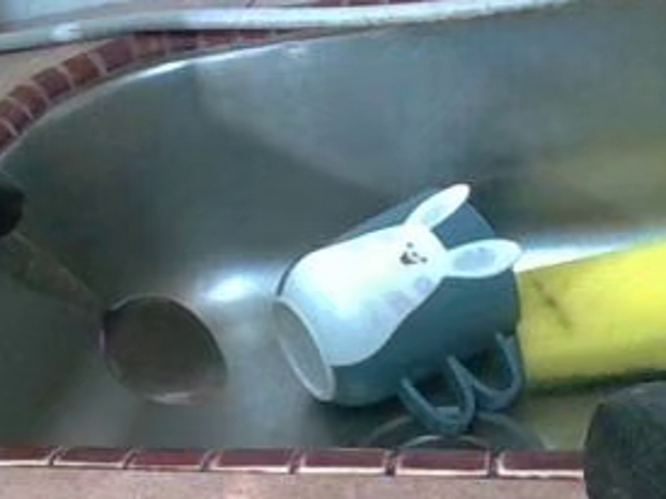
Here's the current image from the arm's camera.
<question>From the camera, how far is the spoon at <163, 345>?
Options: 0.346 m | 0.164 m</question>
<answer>0.346 m</answer>
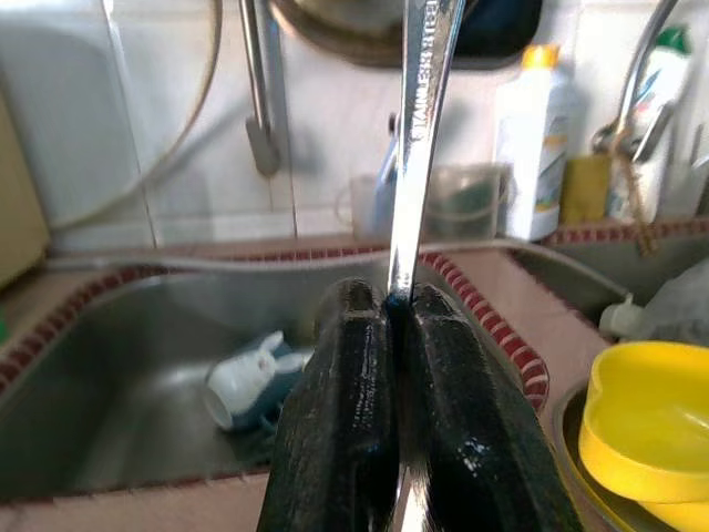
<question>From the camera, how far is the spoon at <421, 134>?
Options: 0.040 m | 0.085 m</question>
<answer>0.085 m</answer>
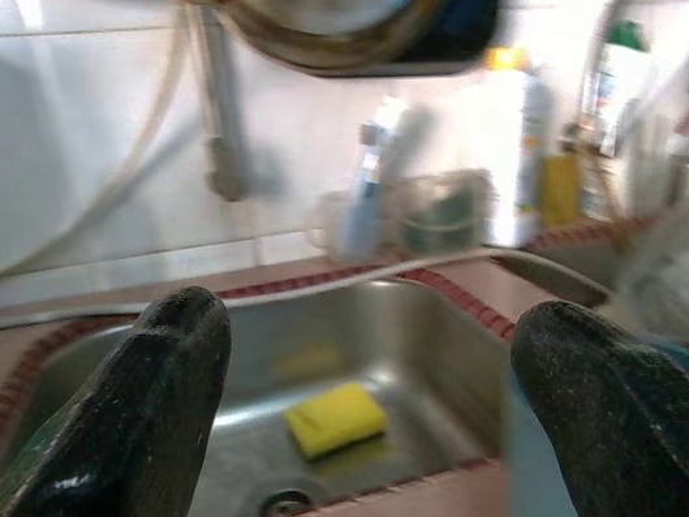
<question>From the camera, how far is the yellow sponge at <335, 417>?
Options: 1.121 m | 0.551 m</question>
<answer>0.551 m</answer>
